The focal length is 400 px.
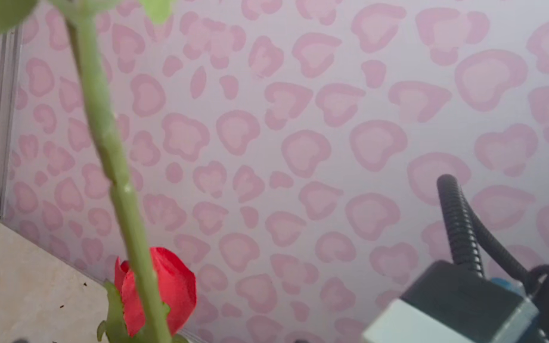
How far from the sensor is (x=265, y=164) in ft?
2.218

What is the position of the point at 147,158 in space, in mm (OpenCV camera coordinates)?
(-232, -21, 703)

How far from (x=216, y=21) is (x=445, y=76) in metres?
0.317

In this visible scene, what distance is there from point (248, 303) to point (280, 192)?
0.705 ft

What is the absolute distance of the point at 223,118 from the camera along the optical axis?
660 mm

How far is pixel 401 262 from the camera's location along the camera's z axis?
694 mm

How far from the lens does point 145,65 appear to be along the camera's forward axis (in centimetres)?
64.6

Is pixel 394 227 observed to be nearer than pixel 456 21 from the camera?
No

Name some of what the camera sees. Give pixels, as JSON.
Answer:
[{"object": "rose stem", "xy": [126, 197]}]

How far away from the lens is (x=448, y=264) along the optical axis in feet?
0.549

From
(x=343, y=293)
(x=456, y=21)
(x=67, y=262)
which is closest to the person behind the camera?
(x=456, y=21)

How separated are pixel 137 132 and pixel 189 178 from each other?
0.124m

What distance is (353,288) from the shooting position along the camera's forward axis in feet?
2.366

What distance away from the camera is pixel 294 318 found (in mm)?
758

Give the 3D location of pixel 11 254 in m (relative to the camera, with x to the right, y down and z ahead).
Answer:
(-0.505, 0.157, 0.685)

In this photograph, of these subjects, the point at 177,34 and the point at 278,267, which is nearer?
the point at 177,34

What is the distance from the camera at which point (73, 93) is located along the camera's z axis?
2.229 feet

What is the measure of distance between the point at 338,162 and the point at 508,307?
0.507 meters
